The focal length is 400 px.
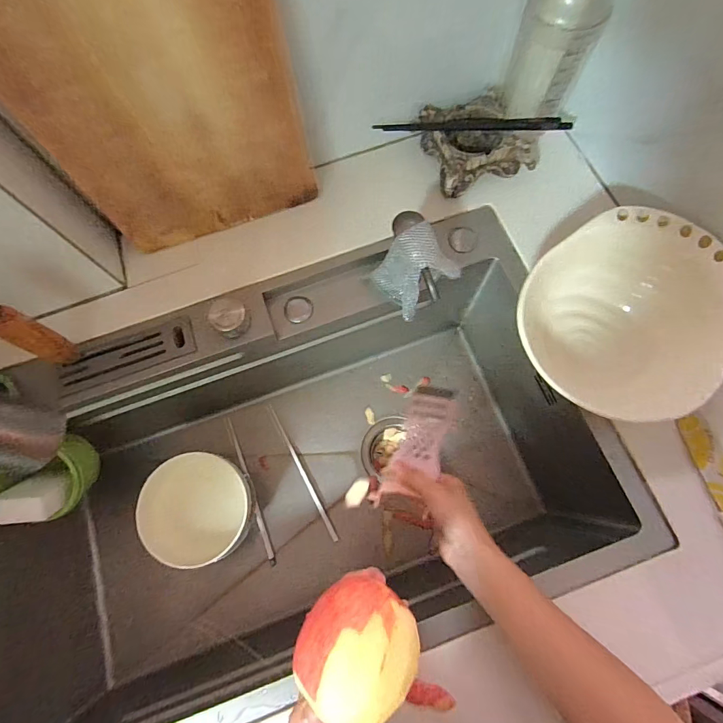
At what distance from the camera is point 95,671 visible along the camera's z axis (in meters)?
0.529

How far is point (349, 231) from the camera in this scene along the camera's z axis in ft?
2.013

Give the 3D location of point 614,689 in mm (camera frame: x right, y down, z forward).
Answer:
(195, 253, 306)

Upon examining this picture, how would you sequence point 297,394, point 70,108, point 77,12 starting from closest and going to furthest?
point 77,12 → point 70,108 → point 297,394

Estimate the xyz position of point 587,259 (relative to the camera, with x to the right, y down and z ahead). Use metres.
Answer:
(0.250, -0.113, 0.440)

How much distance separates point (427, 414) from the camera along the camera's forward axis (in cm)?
48.2

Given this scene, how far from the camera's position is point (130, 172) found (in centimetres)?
43.1

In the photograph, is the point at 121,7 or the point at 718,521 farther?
the point at 718,521

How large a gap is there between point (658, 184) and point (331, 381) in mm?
514

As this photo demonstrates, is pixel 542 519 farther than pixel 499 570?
Yes

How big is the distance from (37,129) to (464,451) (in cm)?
64.6

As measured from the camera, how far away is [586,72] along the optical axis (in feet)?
1.709

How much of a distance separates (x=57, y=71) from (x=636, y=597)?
29.22 inches

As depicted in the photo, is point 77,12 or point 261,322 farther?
point 261,322

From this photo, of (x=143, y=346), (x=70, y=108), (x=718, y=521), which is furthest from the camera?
(x=143, y=346)

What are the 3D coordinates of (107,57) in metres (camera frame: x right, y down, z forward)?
(-0.218, -0.260, 0.341)

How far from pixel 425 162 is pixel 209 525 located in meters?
0.626

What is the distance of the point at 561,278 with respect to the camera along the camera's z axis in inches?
17.64

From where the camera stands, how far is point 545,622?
1.114 feet

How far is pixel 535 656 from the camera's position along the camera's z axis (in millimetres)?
339

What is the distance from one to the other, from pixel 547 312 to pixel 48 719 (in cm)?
73.9

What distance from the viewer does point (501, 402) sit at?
2.131 ft

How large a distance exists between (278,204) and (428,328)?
32.0 cm
